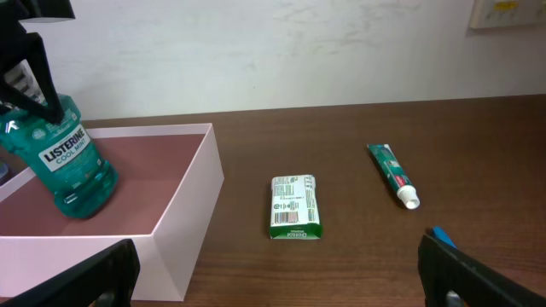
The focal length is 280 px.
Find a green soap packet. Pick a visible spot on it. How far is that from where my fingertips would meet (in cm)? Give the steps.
Where the fingertips would meet: at (270, 254), depth ~ 9.5 cm
Green soap packet: at (294, 224), depth ~ 29.1 cm
Ahead = object depth - fingertip depth = 29.1 - 9.5 = 19.6 cm
Right of the fingertips ~ 2.6 cm
Down from the fingertips ~ 4.1 cm
Straight-line distance = sqrt(ahead**2 + right**2 + down**2) = sqrt(19.6**2 + 2.6**2 + 4.1**2) = 20.2 cm
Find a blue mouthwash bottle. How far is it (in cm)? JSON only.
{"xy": [44, 136], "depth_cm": 27.9}
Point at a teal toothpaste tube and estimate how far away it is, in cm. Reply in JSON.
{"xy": [401, 184], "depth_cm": 34.0}
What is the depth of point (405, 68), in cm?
55.8
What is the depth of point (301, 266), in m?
0.278
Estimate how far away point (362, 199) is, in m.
0.353
